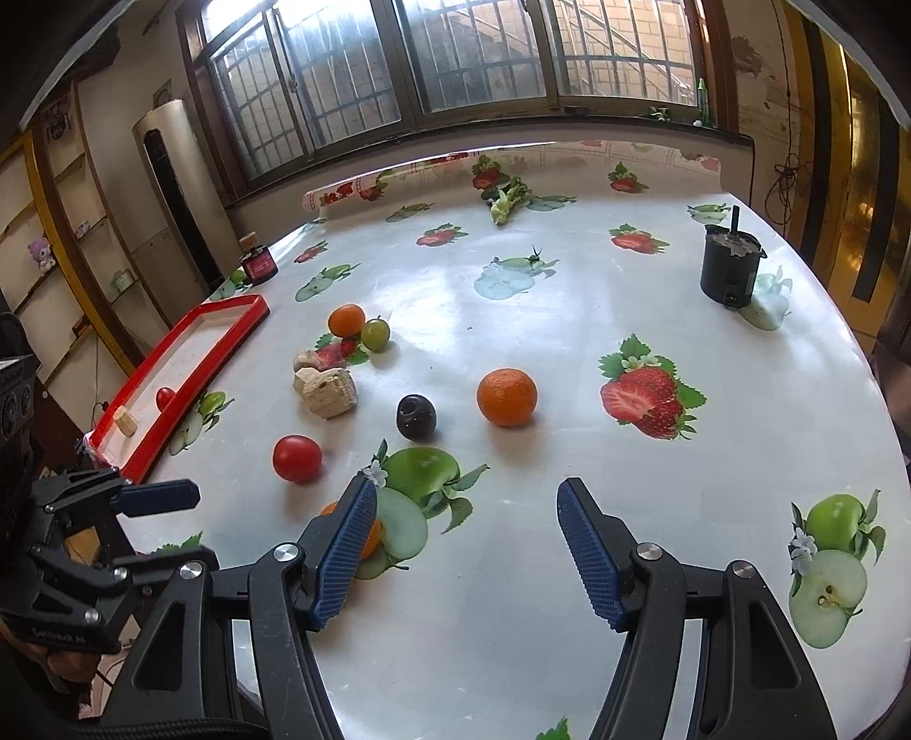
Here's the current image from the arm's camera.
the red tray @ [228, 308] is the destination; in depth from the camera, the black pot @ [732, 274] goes farther
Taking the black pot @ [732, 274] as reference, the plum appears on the left side in the photo.
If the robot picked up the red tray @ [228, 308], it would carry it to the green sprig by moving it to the right in the frame.
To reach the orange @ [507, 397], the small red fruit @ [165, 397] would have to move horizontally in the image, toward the right.
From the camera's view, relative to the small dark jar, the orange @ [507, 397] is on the right.
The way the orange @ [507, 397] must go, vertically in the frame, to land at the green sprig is up.
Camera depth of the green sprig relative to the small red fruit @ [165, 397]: farther.
